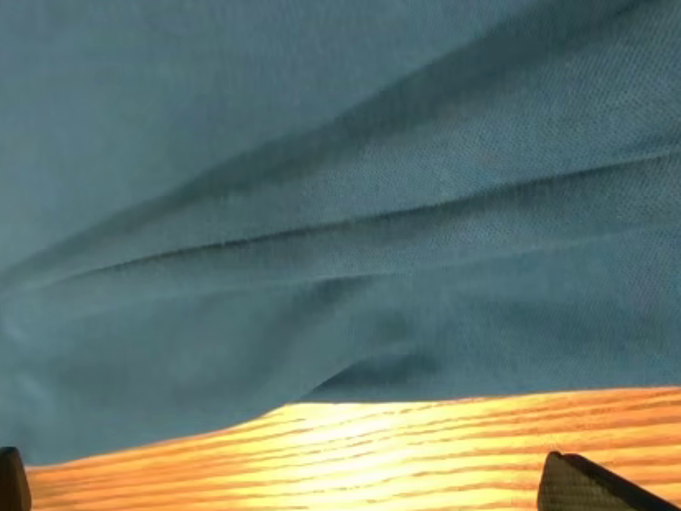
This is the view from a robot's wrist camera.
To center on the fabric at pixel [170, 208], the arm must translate left.
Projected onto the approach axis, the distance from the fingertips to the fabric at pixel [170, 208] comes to 158 mm.
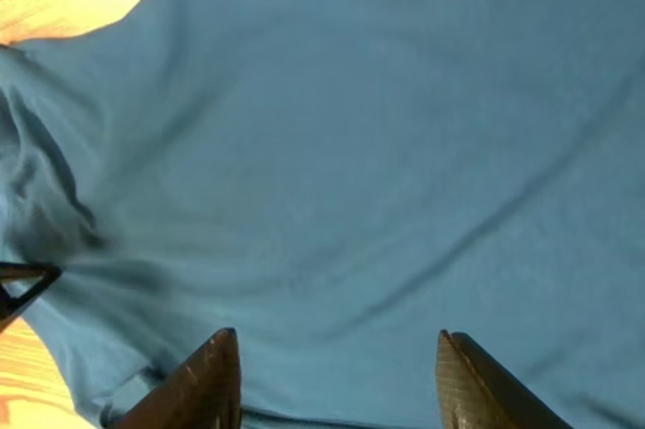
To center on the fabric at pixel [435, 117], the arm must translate right.
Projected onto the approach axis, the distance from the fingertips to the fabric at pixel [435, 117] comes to 265 mm.
